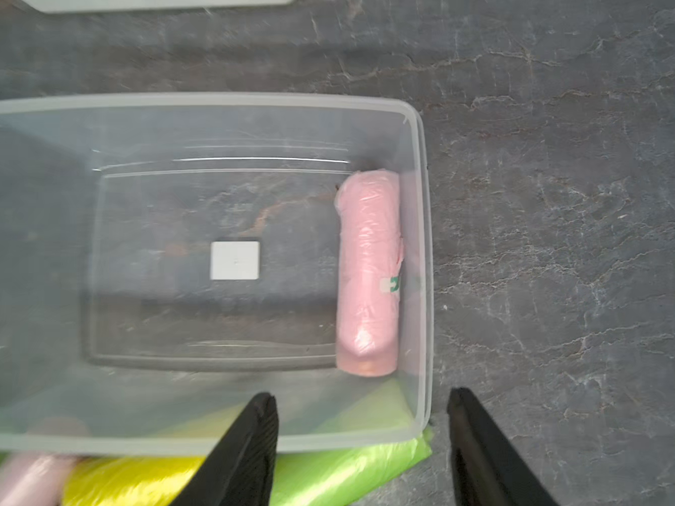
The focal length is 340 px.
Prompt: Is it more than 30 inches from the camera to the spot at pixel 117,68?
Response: no

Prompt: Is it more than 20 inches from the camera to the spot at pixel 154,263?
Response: no

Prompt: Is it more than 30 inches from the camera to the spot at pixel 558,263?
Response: no

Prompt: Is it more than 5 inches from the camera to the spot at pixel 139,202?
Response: yes

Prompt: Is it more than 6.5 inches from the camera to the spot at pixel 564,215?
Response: yes

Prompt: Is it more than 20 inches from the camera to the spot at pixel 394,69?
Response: no

